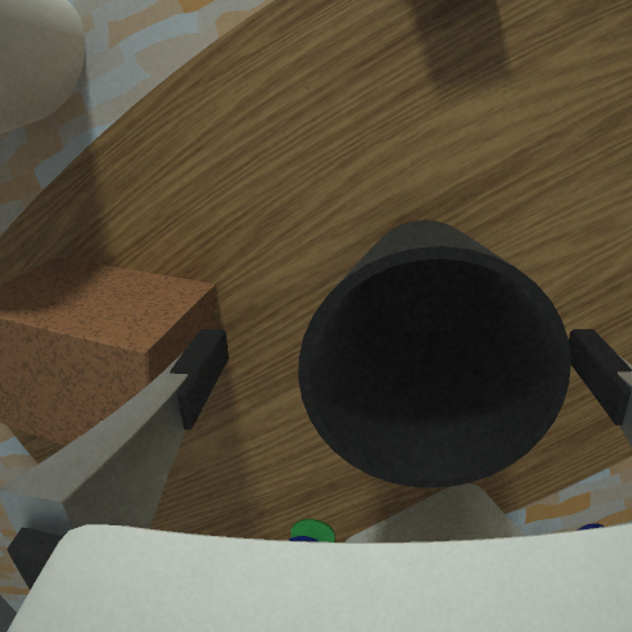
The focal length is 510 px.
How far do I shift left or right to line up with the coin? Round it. Left by 4 cm
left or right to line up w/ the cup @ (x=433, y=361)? Right
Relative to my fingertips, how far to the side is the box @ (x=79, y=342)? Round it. Left by 11 cm
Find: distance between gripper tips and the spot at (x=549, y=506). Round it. About 17 cm
